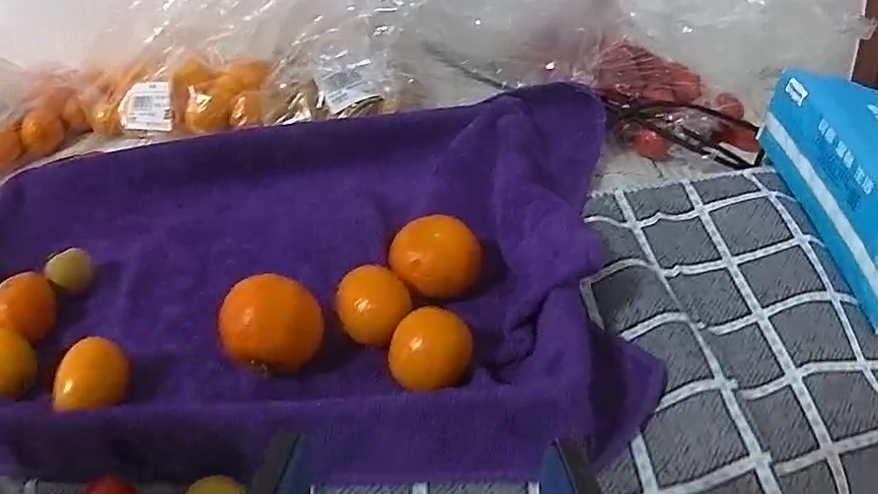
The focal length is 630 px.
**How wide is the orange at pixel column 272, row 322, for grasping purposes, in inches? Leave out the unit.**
1.7

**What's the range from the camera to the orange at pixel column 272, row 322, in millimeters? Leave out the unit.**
240

